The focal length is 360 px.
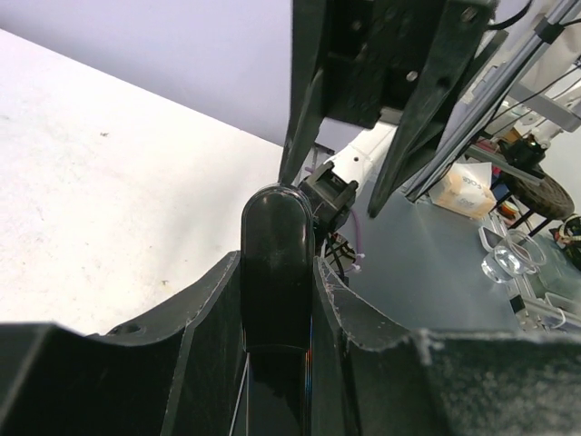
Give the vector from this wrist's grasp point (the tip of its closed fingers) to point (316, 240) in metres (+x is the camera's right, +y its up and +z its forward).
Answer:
(0.051, -0.013, 0.440)

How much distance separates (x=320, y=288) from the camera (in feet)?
0.34

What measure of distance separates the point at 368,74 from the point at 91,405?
230 millimetres

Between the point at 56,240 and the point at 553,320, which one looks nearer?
the point at 56,240

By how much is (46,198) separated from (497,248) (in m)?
0.83

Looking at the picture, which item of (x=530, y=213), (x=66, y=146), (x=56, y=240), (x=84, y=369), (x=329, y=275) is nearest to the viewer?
(x=84, y=369)

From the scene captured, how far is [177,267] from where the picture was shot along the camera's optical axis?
50.1 centimetres

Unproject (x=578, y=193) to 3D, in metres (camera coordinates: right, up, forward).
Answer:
(1.895, 0.190, 2.303)

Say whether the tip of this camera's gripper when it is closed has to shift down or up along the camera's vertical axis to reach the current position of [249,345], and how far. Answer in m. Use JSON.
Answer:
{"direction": "down", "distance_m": 0.031}

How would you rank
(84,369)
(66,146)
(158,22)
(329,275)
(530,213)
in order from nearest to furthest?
(84,369)
(329,275)
(66,146)
(158,22)
(530,213)

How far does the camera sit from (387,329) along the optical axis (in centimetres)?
7.4

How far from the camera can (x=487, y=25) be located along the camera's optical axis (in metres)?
0.17

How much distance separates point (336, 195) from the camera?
50.3 cm

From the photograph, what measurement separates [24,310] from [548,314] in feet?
2.89

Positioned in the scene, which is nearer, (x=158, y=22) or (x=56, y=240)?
(x=56, y=240)

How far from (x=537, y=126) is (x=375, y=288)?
1075 millimetres

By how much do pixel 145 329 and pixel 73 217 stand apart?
0.50 metres

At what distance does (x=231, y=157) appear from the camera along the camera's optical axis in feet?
2.32

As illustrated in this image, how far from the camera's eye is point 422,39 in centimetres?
19.9

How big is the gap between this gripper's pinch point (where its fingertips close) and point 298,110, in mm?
106

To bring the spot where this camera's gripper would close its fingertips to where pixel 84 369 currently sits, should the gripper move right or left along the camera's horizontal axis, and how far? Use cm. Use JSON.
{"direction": "left", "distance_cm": 1.7}

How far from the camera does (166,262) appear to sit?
1.645ft

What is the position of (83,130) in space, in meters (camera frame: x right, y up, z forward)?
(-0.354, 0.158, 0.610)

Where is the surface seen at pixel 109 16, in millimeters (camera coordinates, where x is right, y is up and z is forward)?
(-357, 409, 703)

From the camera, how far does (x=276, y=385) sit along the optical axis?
138mm

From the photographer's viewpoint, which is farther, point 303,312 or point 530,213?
point 530,213

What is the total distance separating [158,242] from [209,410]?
0.47 meters
